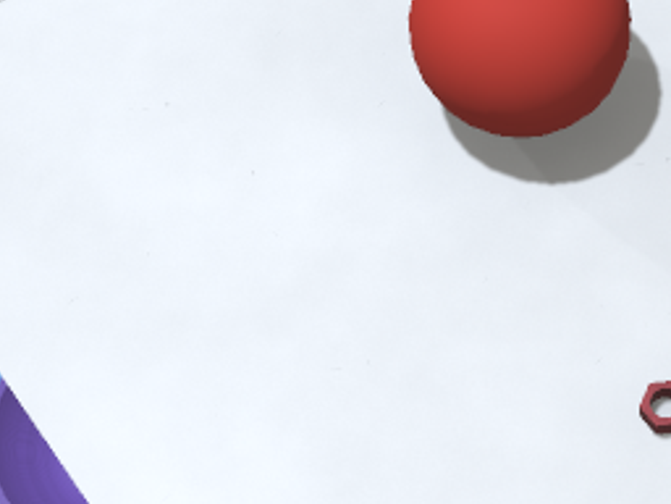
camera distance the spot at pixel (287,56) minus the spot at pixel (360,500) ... 71 millimeters.
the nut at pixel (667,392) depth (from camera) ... 460 millimeters.
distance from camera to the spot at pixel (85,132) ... 531 millimeters.
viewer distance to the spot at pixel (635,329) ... 474 millimeters.
